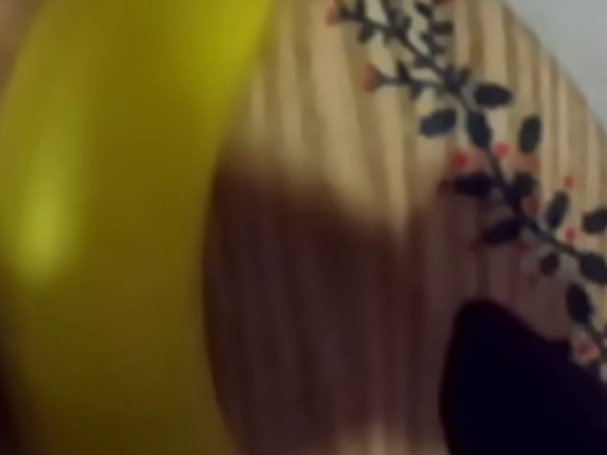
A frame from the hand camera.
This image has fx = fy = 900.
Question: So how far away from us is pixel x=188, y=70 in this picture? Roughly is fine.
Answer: Depth: 12 centimeters.

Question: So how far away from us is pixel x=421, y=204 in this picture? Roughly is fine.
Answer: Depth: 16 centimeters.

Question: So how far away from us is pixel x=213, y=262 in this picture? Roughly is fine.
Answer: Depth: 15 centimeters.

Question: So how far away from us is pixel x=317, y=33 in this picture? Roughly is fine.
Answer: Depth: 15 centimeters.

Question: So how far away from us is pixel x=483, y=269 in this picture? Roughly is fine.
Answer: Depth: 16 centimeters.

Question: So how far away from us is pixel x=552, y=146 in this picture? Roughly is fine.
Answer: Depth: 16 centimeters.

